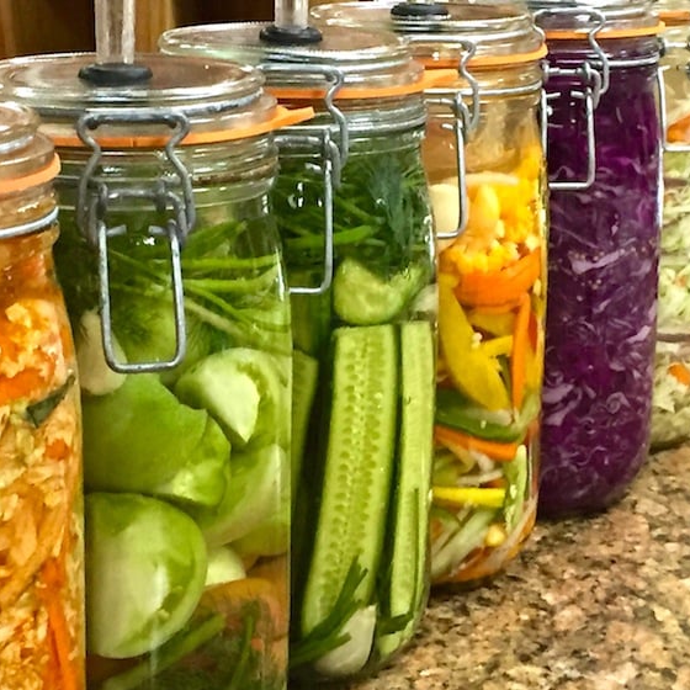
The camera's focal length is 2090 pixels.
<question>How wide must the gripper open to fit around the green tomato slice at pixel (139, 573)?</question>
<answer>4.2 centimeters</answer>
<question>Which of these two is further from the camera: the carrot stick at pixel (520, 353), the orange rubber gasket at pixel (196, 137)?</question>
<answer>The carrot stick</answer>
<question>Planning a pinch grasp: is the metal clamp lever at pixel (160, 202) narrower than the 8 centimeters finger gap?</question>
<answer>Yep</answer>
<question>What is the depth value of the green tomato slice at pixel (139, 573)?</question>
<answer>74.3 centimeters</answer>
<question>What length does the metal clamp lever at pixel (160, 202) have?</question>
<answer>8.7 centimeters</answer>
